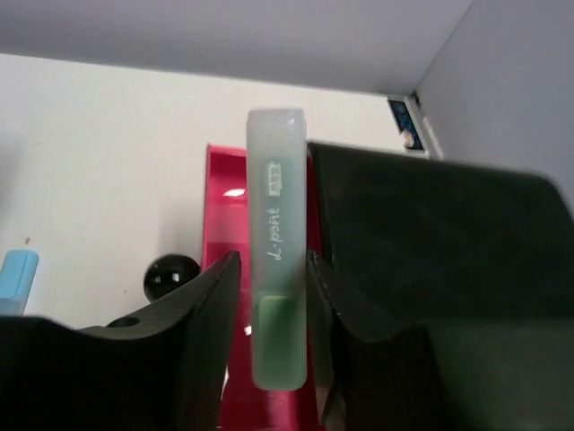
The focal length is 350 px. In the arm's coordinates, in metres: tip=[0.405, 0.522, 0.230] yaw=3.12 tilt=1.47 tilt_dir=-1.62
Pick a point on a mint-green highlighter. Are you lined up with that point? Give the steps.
Mint-green highlighter: pixel (275, 130)
Going straight down, the gripper lands at: (272, 259)
Offset right in the picture ≈ -0.010 m
Offset up in the picture ≈ 0.031 m
Picture right, in the arm's axes = (cos(yaw), sin(yaw)) = (cos(3.12), sin(3.12)) = (-1.000, 0.022)
Picture up, in the arm's axes = (-sin(yaw), cos(yaw)) = (-0.022, -1.000)
Move = offset right · picture right + offset up · picture up = -0.010 · (-1.000, 0.022) + 0.031 · (-0.022, -1.000) = (0.009, -0.031) m
Target = tip + move = (0.405, 0.522) + (0.009, -0.031) = (0.414, 0.491) m
Distance to move = √(0.009² + (-0.031)²) = 0.032 m
Lined up (within 0.02 m)? 0.032 ≥ 0.02, so no
